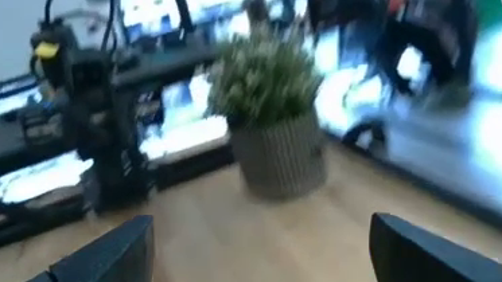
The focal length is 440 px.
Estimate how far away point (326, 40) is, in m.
3.070
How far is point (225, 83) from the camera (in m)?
0.568
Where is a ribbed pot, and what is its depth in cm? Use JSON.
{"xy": [279, 155], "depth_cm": 58.3}
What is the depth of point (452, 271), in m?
0.074
